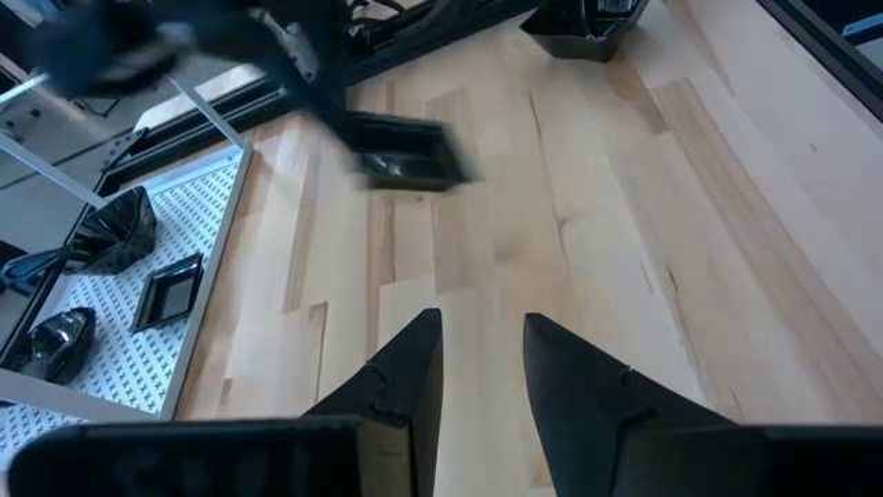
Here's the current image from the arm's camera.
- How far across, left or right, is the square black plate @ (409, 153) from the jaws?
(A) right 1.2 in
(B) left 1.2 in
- B
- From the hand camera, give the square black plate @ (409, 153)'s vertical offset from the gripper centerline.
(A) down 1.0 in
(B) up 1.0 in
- B
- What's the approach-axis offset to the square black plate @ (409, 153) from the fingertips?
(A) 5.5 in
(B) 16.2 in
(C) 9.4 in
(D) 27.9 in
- A
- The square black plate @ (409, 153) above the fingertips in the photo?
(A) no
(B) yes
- B
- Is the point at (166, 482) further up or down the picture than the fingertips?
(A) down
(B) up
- A
